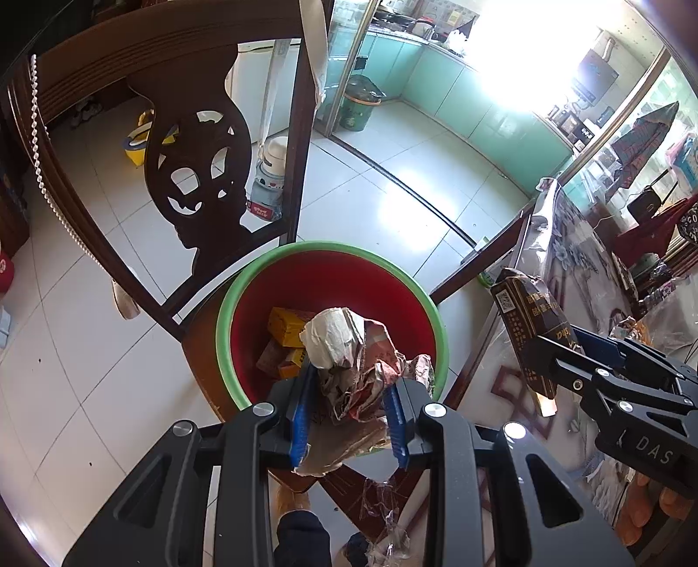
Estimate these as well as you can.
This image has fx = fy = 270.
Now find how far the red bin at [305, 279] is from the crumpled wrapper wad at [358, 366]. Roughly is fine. 27 cm
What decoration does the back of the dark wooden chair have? The chair's back has a carved panel with curved cut-out shapes.
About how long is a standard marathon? A standard marathon is about 42.2 kilometres long.
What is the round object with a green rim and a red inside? It is a plastic basin or tub.
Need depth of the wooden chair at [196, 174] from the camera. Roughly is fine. 29 cm
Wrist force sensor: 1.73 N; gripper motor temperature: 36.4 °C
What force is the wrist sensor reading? The wrist force sensor is reading 1.73 N.
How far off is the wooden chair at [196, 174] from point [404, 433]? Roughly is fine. 37 cm
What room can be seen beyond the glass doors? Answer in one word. Kitchen
